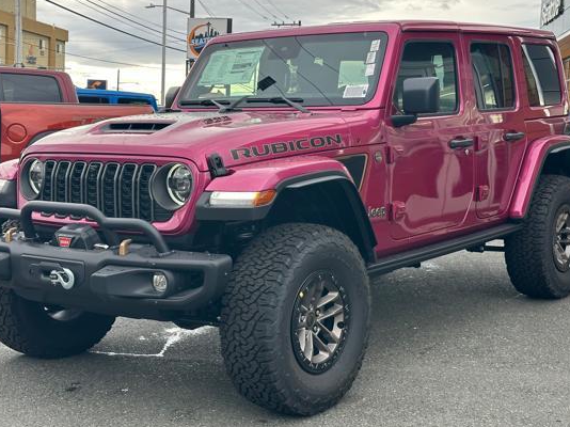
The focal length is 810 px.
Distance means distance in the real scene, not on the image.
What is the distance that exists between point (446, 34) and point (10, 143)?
19.0 ft

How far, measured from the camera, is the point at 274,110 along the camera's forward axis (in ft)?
15.4

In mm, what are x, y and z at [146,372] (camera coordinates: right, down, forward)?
(-781, 895, 4573)

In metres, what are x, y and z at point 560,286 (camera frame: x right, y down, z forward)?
(2.12, 0.56, 6.26)

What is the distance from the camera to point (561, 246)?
642cm

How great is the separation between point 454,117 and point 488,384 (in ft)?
5.70

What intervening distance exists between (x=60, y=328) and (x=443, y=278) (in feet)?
12.2

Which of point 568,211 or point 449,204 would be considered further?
point 568,211

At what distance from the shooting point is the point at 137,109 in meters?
10.1

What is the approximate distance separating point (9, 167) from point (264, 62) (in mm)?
1679

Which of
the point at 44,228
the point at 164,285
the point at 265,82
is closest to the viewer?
the point at 164,285

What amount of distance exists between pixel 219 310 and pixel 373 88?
1624 millimetres

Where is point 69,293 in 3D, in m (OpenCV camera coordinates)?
(-0.97, 0.36, 3.66)

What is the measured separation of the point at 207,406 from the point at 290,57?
2.20 m

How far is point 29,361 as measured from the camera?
4.75m

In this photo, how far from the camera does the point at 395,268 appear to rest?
185 inches

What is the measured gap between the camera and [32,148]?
424 centimetres

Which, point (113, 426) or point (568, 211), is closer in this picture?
point (113, 426)

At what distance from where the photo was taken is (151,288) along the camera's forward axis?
11.6ft

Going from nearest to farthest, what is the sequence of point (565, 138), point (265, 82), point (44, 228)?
1. point (44, 228)
2. point (265, 82)
3. point (565, 138)

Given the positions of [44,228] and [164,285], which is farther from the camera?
[44,228]

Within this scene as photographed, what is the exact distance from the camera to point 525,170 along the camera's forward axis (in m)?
5.87

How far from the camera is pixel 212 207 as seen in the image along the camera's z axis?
3.53m
